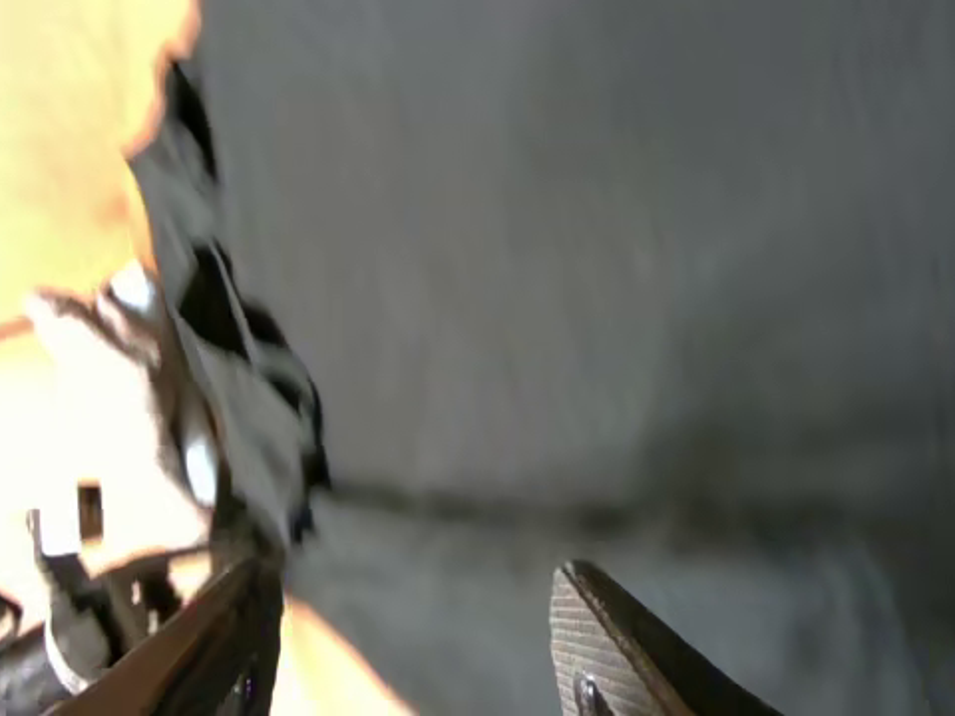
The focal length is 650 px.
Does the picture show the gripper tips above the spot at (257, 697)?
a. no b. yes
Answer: b
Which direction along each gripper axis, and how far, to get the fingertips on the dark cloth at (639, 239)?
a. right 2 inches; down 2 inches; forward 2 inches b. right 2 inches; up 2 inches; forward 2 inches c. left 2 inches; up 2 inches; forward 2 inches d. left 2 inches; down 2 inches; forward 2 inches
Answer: b
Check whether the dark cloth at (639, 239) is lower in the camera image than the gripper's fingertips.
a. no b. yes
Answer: a
